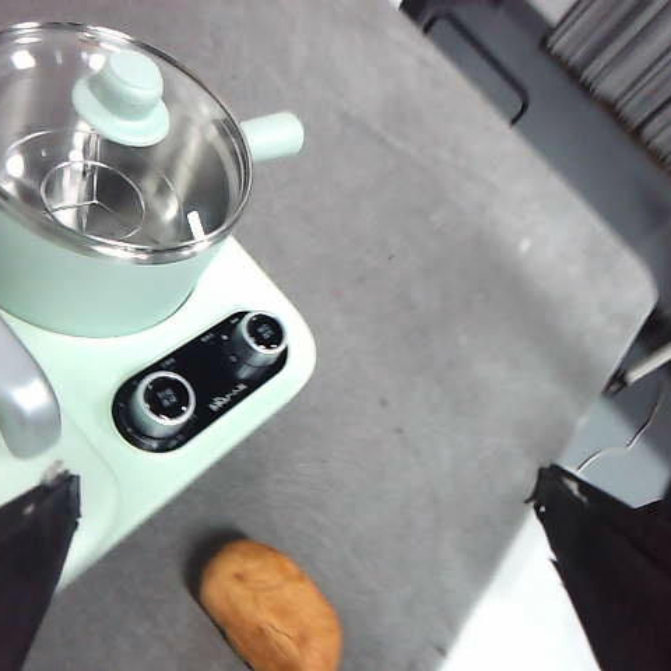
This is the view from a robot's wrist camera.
Question: Tell me if the potato is on the right or left side of the gripper as shown in the photo.
Answer: left

Question: In the photo, do the fingertips sit to the right or to the left of the lid?
Answer: right

Question: To bring the potato over to the lid, does the robot need to move it down or up in the image?
Answer: up

